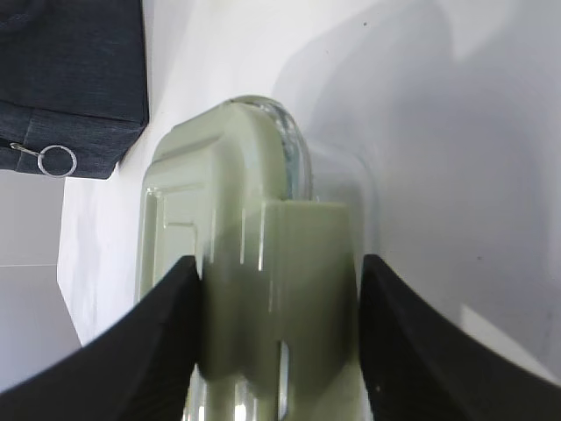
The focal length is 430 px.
What's the z-distance of the lunch box seen at (x=228, y=220) from the camera? [m]
=> 0.108
Is pixel (x=126, y=324) farther from the camera than pixel (x=164, y=166), or is it the other way around?
=> pixel (x=164, y=166)
Is the distance from the camera to pixel (x=104, y=91) greater than the distance to pixel (x=136, y=392)?
=> yes
